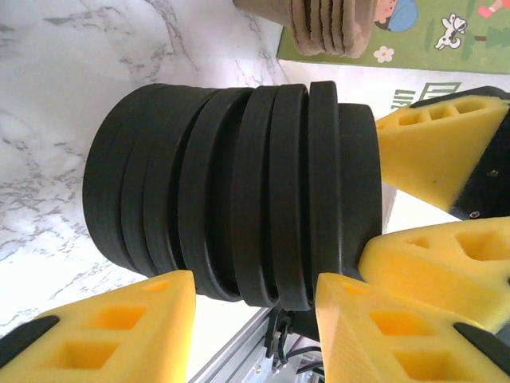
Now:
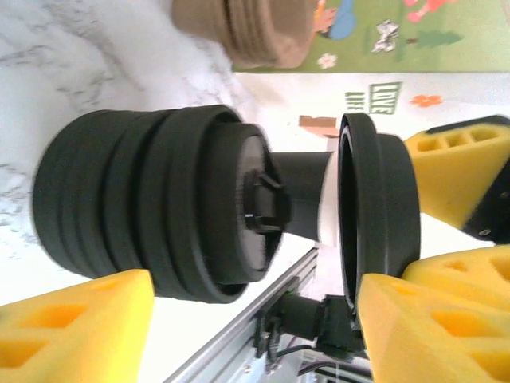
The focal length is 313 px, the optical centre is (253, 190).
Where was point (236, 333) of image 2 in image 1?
[251, 332]
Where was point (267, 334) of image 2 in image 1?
[279, 334]
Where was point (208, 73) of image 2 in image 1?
[257, 57]
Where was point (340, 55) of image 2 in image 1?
[398, 49]
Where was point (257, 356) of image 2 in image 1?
[267, 355]
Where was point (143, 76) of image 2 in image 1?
[200, 54]
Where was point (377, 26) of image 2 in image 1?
[443, 20]
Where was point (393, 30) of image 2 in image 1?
[460, 25]
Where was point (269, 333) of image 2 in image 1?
[281, 332]
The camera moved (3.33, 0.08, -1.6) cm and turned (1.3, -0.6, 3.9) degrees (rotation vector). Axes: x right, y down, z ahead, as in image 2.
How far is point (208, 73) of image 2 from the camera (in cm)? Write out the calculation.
In image 1: (257, 57)
Lens distortion: small
Without the rotation = (257, 57) rotated by (-1.3, 0.6, -3.9) degrees = (251, 65)
Shift in x = 251 - 208 = 43 px
Pixels from centre = 251 - 253 = -2 px
Depth = (focal length * move right - pixels from centre * move ahead) / shift = (313 * 3.33 - (-2) * (-1.6)) / 43 = (1042.29 - 3.2) / 43 = 1039.09 / 43 = 24.2 cm
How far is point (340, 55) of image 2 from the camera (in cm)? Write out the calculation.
In image 1: (398, 49)
Lens distortion: small
Without the rotation = (398, 49) rotated by (-1.3, 0.6, -3.9) degrees = (391, 47)
Shift in x = 391 - 340 = 51 px
Pixels from centre = 391 - 253 = 138 px
Depth = (focal length * move right - pixels from centre * move ahead) / shift = (313 * 3.33 - 138 * (-1.6)) / 51 = (1042.29 - (-220.8)) / 51 = 1263.09 / 51 = 24.8 cm
